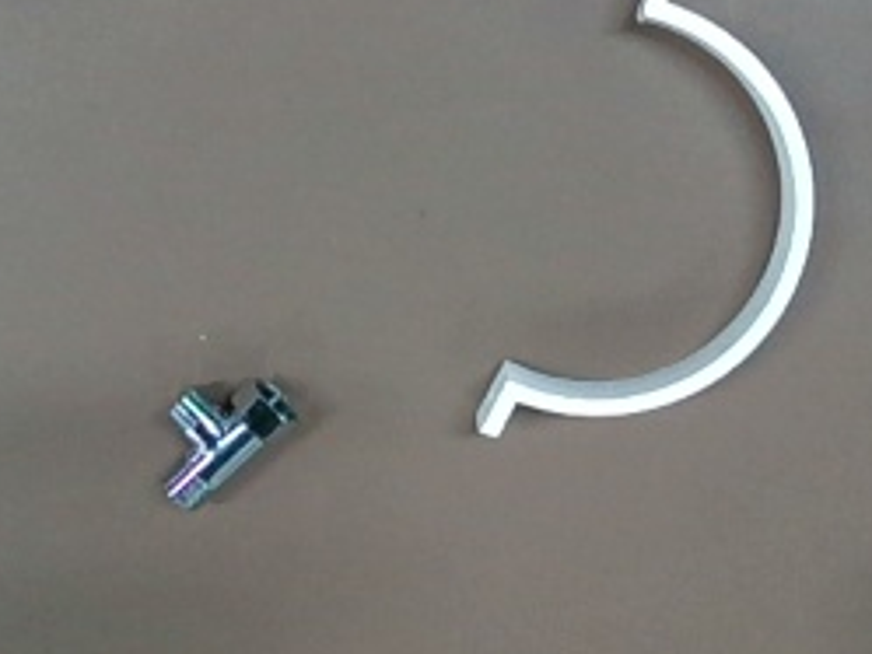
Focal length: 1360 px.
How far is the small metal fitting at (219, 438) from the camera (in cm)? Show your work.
Physical size ≈ 3.4 cm
Edge pixels: (184, 397), (241, 463)
Size in pixels = √((241 - 184)² + (463 - 397)²) = 87 px
Depth = focal length · physical size / size in pixels = 1360 · 3.4 / 87 = 53.1 cm
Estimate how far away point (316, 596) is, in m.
0.548
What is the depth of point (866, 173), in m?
0.519
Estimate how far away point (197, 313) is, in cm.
53.6
